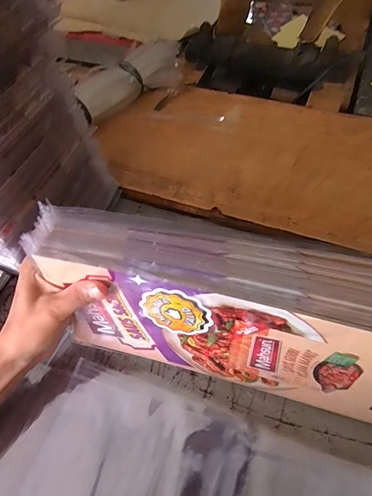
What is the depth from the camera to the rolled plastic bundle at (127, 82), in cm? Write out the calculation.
Edges: (75, 96), (179, 46)
Actual size across the view ~ 16.9 cm
Apparent size = sqrt((179 - 75)**2 + (96 - 46)**2) = 115 px
Focal length ~ 350 px
Distance = focal length * actual size / apparent size = 350 * 16.9 / 115 = 51.4 cm
